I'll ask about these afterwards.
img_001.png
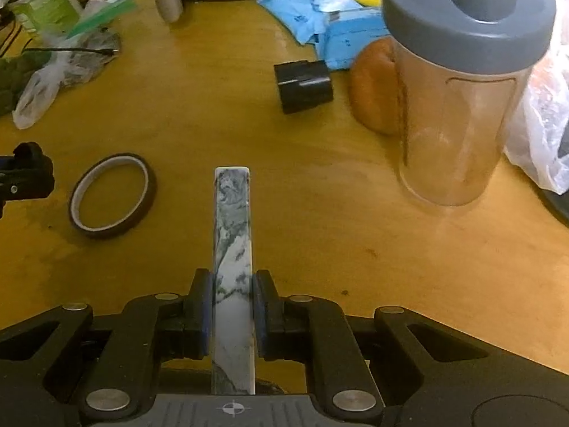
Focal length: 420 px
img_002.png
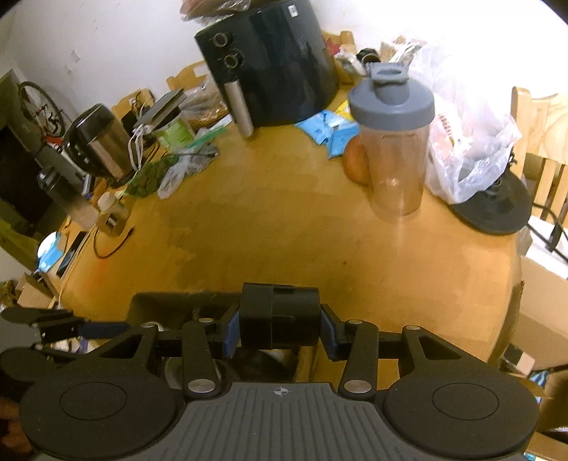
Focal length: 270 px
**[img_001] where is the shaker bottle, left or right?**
right

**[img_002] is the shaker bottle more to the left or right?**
right

